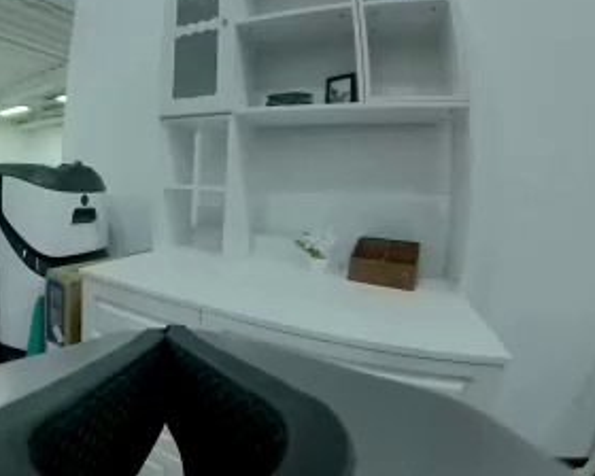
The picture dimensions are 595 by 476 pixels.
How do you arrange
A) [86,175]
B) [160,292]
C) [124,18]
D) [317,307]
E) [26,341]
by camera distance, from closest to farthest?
[160,292] < [317,307] < [26,341] < [86,175] < [124,18]

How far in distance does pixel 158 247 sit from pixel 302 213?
55.7 centimetres

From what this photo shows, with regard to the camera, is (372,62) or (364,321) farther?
(372,62)

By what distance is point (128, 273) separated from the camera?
2.614ft

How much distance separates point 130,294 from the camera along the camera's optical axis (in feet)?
2.364

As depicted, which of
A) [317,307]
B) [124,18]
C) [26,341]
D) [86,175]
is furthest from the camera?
[124,18]

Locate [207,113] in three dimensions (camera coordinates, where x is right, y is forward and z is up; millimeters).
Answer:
(-278, 977, 406)

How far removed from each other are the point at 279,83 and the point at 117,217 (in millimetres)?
1053

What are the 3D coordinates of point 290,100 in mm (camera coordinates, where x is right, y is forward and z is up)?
(-5, 1020, 442)

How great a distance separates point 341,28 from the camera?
1.003m

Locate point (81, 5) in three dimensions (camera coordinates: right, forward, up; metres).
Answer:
(-1.293, 1.399, 1.514)

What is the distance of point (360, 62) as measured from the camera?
0.891 meters

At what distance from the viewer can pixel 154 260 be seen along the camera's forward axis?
96.0 cm

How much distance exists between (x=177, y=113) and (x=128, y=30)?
2.932 ft

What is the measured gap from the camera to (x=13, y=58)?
7.034ft

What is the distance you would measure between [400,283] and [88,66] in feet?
6.323

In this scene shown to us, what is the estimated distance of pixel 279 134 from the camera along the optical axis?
123.3 cm

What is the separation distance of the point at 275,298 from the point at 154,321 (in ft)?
0.962

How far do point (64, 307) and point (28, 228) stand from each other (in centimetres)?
42.2

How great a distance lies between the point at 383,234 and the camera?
1.204m

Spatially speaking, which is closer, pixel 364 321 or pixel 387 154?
pixel 364 321

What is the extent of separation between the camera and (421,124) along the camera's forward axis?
3.681ft

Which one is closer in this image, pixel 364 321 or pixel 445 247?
pixel 364 321
